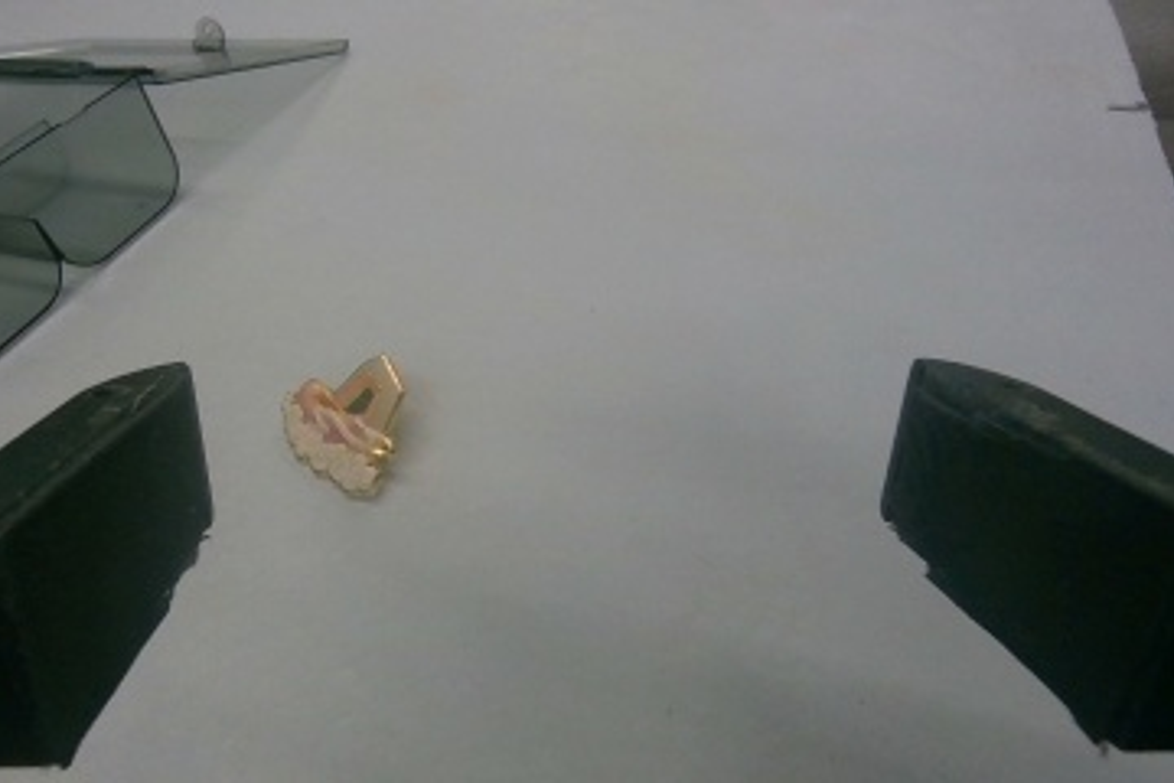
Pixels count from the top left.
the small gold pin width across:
24 millimetres
